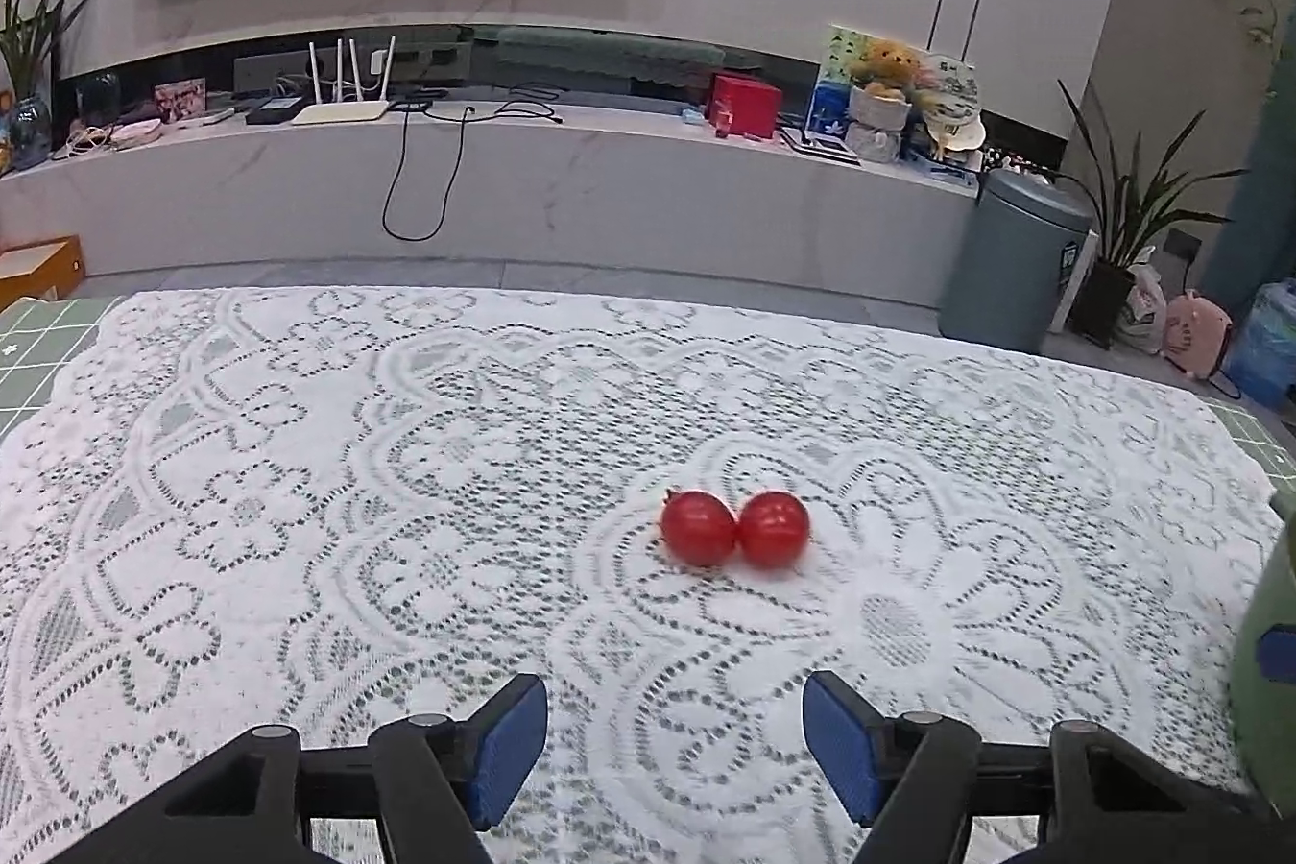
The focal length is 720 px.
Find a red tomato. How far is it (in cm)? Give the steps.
Pixel: (774, 523)
Edge pixels: (774, 492), (774, 568)
Apparent span = 568 − 492 = 76 px
Physical span ≈ 3.1 cm
Depth = focal length × physical span / apparent span = 720 × 3.1 / 76 = 29.4 cm
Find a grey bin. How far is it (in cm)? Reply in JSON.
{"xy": [1030, 228], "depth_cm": 125.2}
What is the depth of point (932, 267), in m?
1.55
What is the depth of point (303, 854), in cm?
6.0
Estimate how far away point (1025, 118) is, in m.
1.53
